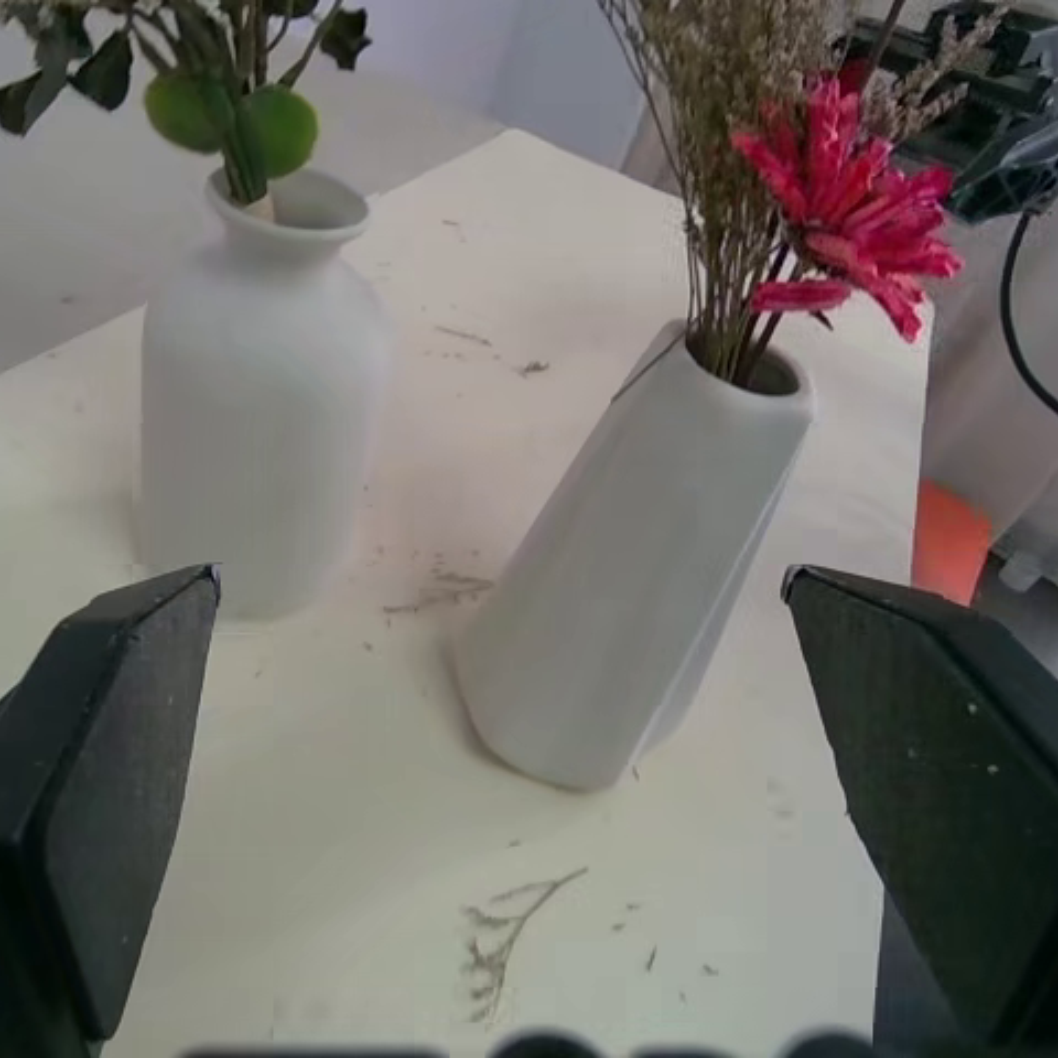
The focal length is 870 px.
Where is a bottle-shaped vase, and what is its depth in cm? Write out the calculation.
Location: (261, 386)
Endpoints: (142, 386), (380, 396)
Apparent size = √((380 - 142)² + (396 - 386)²) = 238 px
True size ≈ 7.0 cm
Distance = focal length · true size / apparent size = 870 · 7.0 / 238 = 25.6 cm
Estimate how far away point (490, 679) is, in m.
0.269
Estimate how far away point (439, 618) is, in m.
0.322
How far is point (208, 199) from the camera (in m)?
0.227
